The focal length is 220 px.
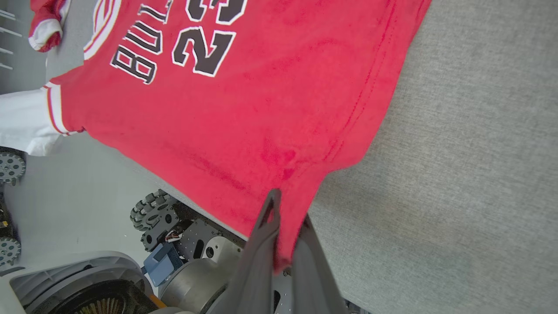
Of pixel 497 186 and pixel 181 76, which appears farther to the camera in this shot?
pixel 181 76

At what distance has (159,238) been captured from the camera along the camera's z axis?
478mm

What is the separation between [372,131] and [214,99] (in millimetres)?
133

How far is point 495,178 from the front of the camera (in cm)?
12.9

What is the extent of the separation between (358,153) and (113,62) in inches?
11.36

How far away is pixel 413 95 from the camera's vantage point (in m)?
0.144

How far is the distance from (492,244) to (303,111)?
15.2cm

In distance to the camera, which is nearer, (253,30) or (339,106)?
(339,106)

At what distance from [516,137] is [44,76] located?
715mm

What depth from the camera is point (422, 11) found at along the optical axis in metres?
0.138

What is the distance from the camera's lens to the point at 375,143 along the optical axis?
0.155 metres

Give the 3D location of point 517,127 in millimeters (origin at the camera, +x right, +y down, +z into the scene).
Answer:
(144, -29, 123)

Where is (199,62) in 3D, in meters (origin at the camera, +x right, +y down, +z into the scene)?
(-0.073, -0.103, 0.195)

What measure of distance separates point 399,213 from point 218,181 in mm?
142

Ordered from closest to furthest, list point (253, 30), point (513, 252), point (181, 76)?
point (513, 252), point (253, 30), point (181, 76)

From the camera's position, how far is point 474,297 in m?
0.135

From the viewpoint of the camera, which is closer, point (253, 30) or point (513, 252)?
point (513, 252)

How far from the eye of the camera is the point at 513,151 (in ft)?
0.408

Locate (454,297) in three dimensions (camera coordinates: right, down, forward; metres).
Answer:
(0.118, 0.083, 0.139)

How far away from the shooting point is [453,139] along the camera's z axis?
0.136 metres

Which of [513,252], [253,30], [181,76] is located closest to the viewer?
[513,252]

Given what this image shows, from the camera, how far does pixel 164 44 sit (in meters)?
0.214

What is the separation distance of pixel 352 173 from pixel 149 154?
195mm
